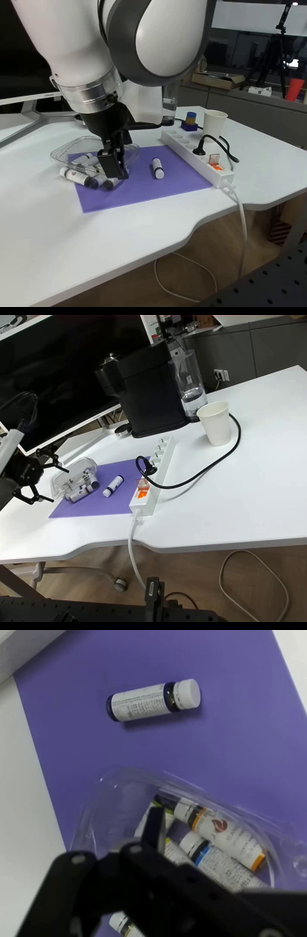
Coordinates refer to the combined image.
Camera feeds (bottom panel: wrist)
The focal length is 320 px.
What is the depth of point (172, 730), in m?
0.272
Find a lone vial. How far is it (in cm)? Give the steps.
Location: (144, 702)
Opposite edges: (107, 709), (200, 692)
Size in the image = √((200 − 107)² + (709 − 692)²) = 95 px
True size ≈ 8.0 cm
Distance from the camera = focal length × true size ÷ size in the image = 320 × 8.0 ÷ 95 = 26.9 cm
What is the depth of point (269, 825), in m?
0.242
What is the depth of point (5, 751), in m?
0.362
